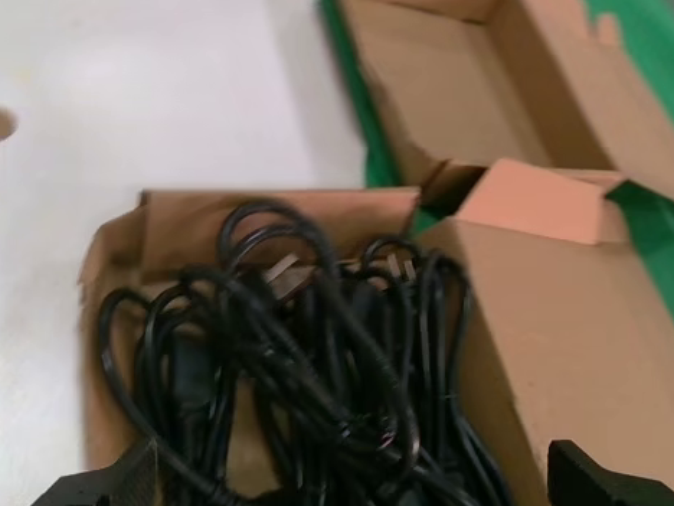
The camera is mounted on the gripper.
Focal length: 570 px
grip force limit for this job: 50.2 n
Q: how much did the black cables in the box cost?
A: i can't tell what the cables cost from a photo.
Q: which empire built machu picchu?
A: the inca empire
Q: I want the one farther from the camera, point column 643, row 499 or point column 396, row 384.
A: point column 396, row 384
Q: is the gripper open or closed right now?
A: it's open, with its two fingers spread wide apart.
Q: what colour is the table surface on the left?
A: the table surface on the left is white.
Q: Estimate the distance from the camera to the empty box @ column 465, row 59. Use m.
A: 0.547
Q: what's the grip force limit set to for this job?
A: the grip force limit is set to 50.2 n.
